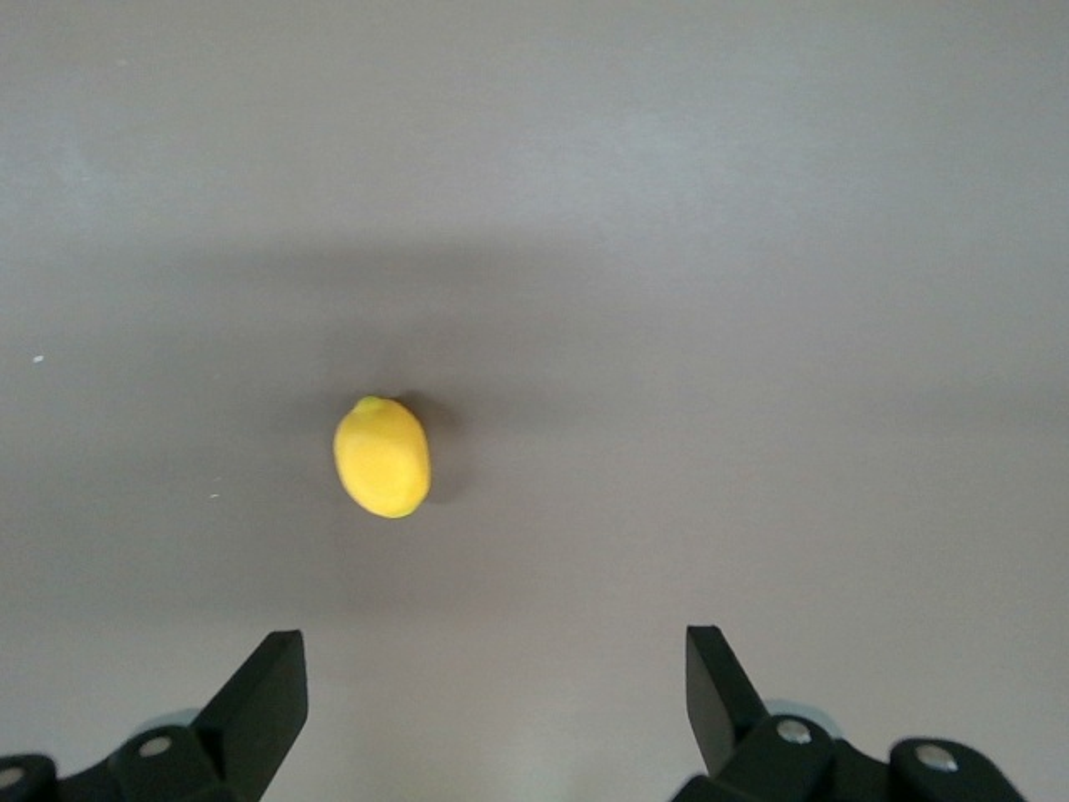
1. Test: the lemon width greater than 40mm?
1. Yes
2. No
1
